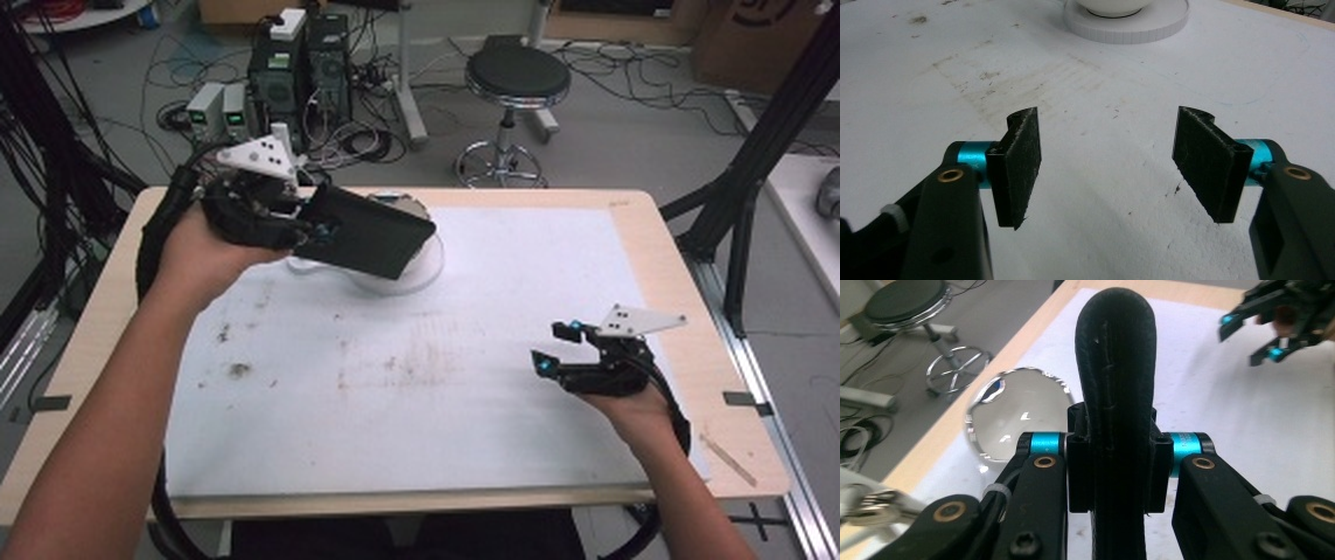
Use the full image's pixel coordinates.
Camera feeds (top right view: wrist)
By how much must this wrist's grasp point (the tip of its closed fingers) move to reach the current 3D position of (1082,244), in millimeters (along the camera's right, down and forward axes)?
(-12, 55, 37)

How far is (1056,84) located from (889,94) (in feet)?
0.57

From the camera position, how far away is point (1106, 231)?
0.15 meters

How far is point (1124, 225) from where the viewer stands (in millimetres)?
155

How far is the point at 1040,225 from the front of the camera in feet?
0.52

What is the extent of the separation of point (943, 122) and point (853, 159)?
72 mm

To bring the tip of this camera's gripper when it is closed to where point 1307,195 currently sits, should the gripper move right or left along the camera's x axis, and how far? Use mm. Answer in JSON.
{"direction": "right", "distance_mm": 46}

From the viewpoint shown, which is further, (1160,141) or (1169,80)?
(1169,80)

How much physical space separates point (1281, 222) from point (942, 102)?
0.27m

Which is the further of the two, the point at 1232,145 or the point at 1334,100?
the point at 1334,100

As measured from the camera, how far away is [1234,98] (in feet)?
0.73

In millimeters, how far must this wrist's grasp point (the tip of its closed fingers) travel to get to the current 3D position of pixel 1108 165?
74

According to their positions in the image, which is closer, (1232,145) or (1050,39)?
(1232,145)

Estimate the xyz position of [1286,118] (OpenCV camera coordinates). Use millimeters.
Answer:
(162, -17, 204)

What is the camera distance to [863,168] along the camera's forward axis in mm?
197

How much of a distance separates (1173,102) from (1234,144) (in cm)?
15.4

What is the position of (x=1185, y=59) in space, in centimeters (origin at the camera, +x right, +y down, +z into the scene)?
(10.4, -8.6, 26.9)

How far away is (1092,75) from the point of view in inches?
10.19

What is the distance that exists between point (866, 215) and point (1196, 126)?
0.698 feet

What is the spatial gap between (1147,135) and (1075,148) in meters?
0.06

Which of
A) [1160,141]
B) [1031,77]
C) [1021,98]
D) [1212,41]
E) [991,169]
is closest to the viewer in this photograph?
[991,169]

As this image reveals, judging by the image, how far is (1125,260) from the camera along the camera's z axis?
142 mm

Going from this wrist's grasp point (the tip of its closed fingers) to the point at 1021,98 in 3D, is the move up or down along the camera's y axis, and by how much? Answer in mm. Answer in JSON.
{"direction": "up", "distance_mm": 46}

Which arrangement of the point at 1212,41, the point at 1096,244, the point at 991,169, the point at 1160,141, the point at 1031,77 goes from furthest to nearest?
1. the point at 1212,41
2. the point at 1031,77
3. the point at 1160,141
4. the point at 1096,244
5. the point at 991,169

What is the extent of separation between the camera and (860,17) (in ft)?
1.29

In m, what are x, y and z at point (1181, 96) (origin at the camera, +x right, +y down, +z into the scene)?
(0.085, -0.039, 0.229)

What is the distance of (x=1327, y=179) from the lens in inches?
6.56
